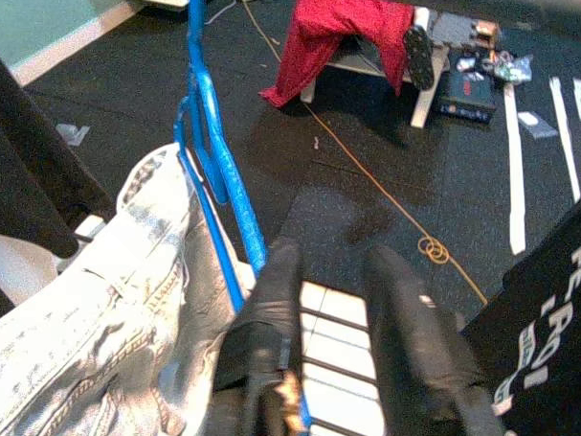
The camera sees the spot at pixel column 452, row 237 at a depth of one hundred fifteen centimetres.
The camera sees the spot at pixel column 559, row 117 at a depth of one hundred fifty-seven centimetres.
When the spot at pixel column 324, row 263 and the spot at pixel column 468, row 65 are compared by distance to the camera, the closer is the spot at pixel column 324, row 263.
The photo places the spot at pixel column 501, row 17 at a depth of thirteen centimetres.
Out of the spot at pixel column 517, row 136 and the spot at pixel column 457, row 4, closest to the camera is the spot at pixel column 457, row 4.
